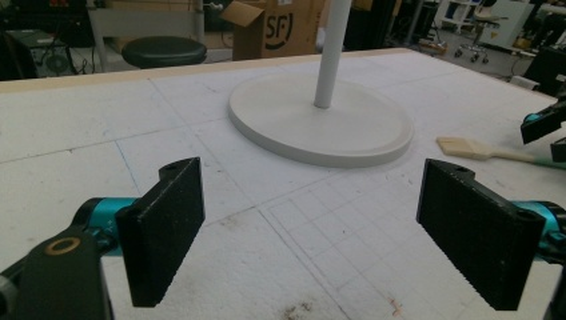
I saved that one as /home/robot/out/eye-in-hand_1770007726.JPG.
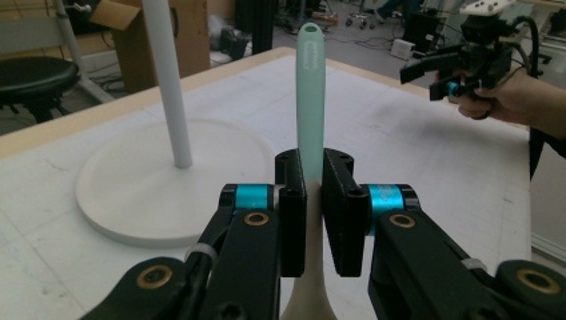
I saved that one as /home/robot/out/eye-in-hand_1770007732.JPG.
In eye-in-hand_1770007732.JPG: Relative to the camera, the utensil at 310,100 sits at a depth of 113 millimeters.
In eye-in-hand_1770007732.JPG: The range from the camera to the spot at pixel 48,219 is 262 millimeters.
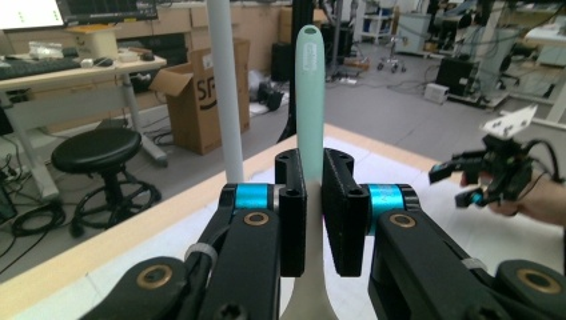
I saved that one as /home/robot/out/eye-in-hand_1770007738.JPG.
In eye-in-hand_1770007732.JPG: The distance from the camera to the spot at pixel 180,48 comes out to 1773 millimeters.
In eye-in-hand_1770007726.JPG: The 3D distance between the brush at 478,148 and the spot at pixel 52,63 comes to 1640 millimeters.
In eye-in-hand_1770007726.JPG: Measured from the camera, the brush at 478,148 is 306 millimeters away.
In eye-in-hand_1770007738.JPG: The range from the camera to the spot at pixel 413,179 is 625 millimeters.
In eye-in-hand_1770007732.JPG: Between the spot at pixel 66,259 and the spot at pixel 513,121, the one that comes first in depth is the spot at pixel 66,259.
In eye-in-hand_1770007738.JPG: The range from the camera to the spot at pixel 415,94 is 3303 millimeters.
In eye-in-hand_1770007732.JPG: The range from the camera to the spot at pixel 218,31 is 2522 millimeters.
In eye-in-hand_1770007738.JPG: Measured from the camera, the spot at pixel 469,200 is 418 millimeters away.
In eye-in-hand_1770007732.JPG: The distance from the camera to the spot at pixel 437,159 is 399 millimeters.
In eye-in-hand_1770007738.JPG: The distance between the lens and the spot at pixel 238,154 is 276 millimeters.
